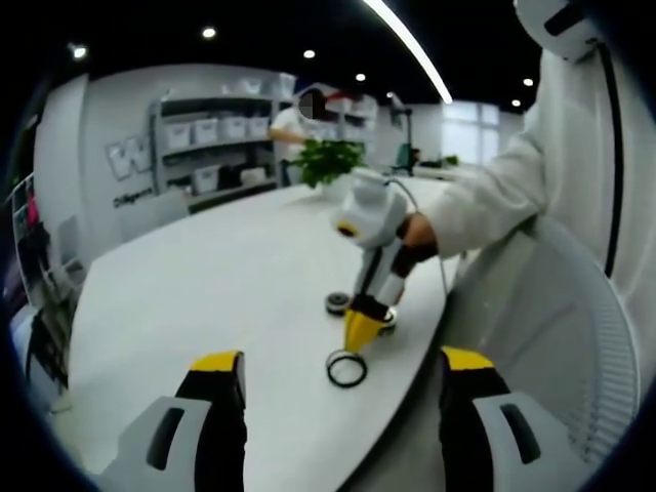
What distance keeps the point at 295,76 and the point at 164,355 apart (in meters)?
3.990

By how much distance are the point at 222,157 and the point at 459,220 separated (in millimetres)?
2949

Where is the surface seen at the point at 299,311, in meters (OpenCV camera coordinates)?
(-0.058, 0.093, 0.331)

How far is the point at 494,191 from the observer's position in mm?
228

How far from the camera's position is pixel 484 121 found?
11.450 feet

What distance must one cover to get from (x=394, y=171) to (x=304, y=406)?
2203 millimetres

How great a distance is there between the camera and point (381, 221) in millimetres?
219

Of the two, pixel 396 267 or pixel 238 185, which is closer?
pixel 396 267

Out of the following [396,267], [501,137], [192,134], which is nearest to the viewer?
[396,267]

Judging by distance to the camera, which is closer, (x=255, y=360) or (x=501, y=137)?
(x=255, y=360)

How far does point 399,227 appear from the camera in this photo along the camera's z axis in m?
0.246

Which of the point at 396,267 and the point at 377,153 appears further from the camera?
the point at 377,153

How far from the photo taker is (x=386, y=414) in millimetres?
174

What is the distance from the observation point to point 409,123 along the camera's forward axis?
6.488ft

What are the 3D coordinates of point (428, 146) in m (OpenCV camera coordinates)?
(2.243, -2.576, 4.507)

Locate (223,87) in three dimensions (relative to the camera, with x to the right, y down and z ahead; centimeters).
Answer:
(-122.8, -179.1, 162.4)

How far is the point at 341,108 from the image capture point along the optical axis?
3164 mm

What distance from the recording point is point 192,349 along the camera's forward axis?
0.244 meters

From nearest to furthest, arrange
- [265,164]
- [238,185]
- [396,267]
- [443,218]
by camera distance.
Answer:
[396,267] < [443,218] < [238,185] < [265,164]

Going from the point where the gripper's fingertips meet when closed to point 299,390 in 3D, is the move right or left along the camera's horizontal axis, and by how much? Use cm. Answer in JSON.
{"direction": "left", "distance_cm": 4.5}

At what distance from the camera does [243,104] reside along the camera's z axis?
2.000 metres

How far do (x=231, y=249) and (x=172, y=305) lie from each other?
0.254 metres

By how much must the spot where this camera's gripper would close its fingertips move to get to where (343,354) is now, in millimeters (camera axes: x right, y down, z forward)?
(6, 71, 139)

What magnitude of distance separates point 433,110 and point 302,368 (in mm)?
5818

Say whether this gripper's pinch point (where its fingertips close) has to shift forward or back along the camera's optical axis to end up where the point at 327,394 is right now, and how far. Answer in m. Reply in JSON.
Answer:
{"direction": "forward", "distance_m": 0.086}

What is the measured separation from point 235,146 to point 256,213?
2.263 meters

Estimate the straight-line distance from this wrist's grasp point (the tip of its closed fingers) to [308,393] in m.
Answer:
0.135
